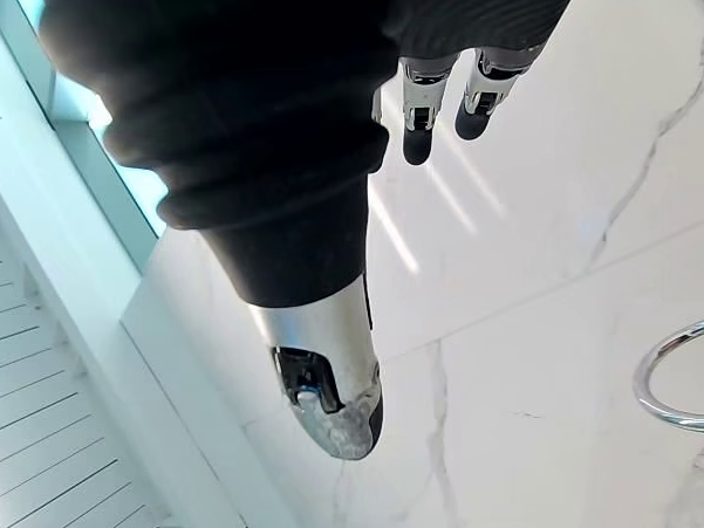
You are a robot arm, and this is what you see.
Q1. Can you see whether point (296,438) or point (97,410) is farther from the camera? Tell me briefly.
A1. That would be point (97,410).

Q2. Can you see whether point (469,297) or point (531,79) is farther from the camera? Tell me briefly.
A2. That would be point (469,297).

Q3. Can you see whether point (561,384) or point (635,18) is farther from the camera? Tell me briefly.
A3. That would be point (561,384).

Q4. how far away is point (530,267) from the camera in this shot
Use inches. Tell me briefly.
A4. Roughly 26.6 inches.

